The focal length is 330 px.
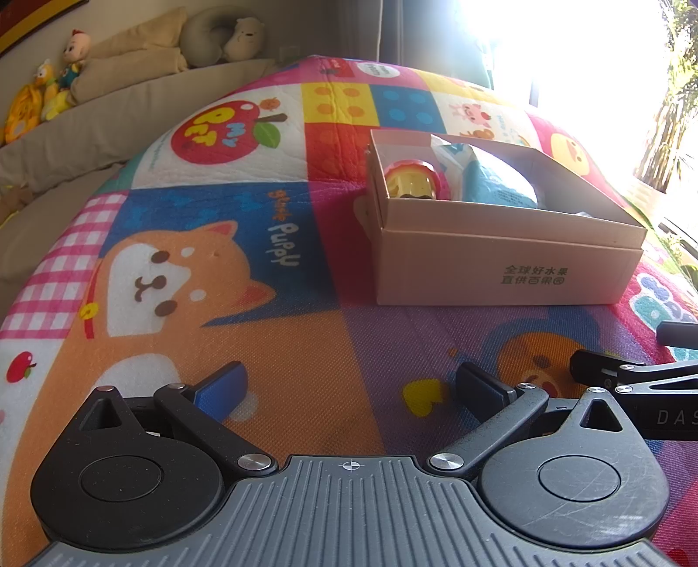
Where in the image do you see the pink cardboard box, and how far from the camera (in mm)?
[501,257], 172 mm

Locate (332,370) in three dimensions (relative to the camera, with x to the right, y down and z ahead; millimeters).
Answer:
(-9, 42, 163)

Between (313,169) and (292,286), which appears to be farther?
(313,169)

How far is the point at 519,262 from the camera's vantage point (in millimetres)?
175

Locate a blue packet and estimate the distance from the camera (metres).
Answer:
[497, 183], 0.208 metres

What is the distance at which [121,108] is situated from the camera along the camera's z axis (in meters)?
0.79

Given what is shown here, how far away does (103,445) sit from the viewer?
0.181 feet

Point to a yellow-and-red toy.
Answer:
(414, 181)

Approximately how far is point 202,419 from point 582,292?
235mm

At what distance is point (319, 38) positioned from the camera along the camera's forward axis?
971 millimetres

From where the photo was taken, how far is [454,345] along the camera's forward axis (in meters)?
0.17

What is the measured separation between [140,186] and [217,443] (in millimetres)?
333

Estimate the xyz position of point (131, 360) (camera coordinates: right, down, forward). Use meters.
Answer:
(-0.128, 0.043, 0.159)

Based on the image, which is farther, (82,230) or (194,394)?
(82,230)

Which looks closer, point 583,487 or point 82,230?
point 583,487

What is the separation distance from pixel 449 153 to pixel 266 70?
0.95 m

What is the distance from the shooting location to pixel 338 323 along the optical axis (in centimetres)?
19.0

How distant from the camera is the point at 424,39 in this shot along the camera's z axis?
82.5 cm

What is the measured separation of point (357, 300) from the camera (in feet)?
0.68

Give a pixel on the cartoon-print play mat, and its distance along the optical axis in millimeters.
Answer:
(183, 270), 228 millimeters

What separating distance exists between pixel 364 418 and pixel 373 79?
0.48m
